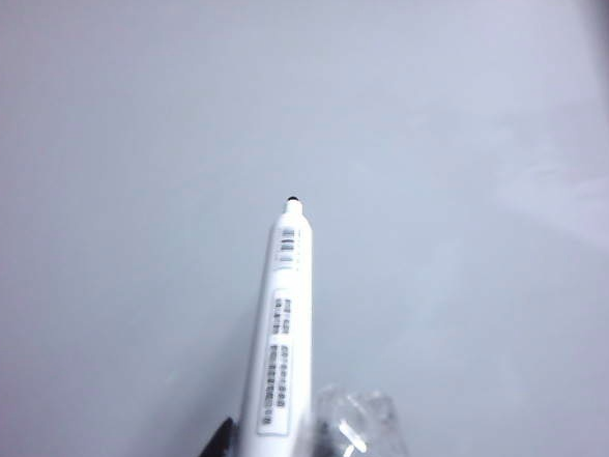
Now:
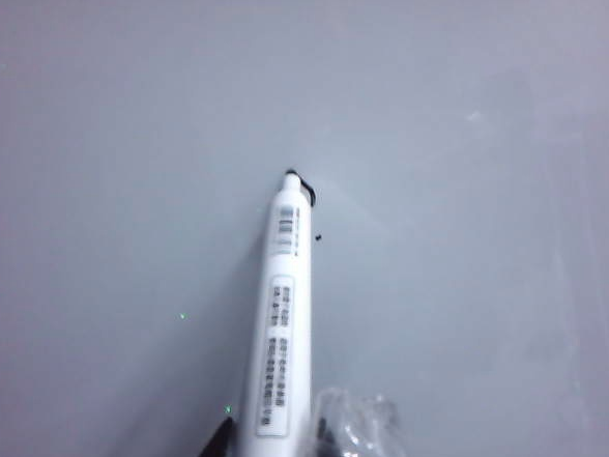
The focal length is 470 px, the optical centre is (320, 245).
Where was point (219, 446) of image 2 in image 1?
on the gripper
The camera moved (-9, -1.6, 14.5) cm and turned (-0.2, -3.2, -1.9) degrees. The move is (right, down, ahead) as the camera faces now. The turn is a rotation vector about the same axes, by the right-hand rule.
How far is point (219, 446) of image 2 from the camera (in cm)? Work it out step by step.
Match in image 1: it moves with the camera, so can't triangulate
Depth by eye ≈ 8.8 cm
